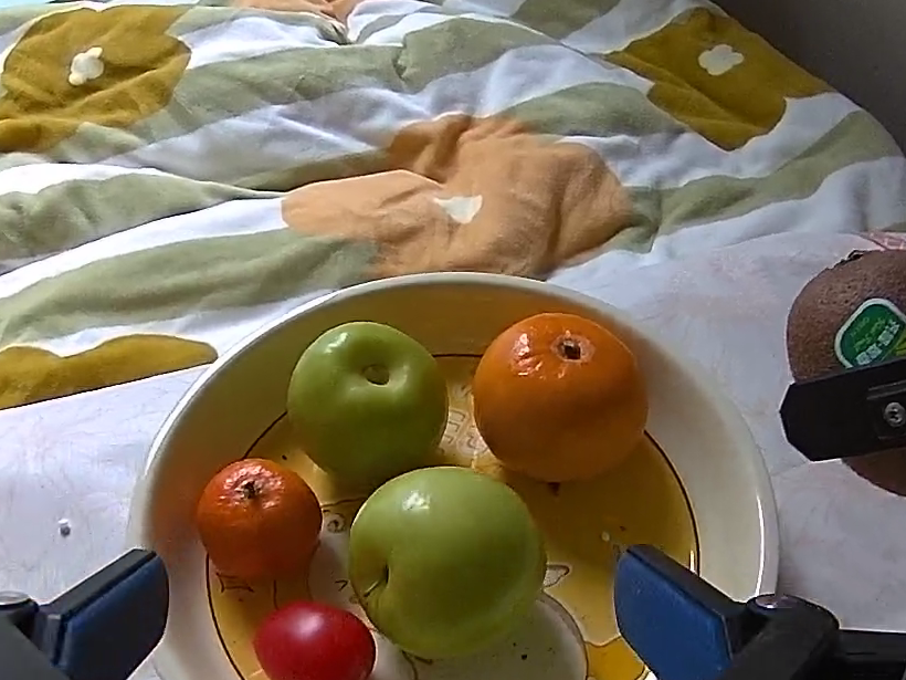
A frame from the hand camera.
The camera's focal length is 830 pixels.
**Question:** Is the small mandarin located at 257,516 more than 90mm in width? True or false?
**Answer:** False.

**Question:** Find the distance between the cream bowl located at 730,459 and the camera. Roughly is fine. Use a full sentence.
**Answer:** The estimated depth of the cream bowl located at 730,459 from the camera is 248mm.

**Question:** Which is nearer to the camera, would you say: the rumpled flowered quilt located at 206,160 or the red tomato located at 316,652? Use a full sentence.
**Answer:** The nearer to the camera, of the rumpled flowered quilt located at 206,160 and the red tomato located at 316,652, is the red tomato.

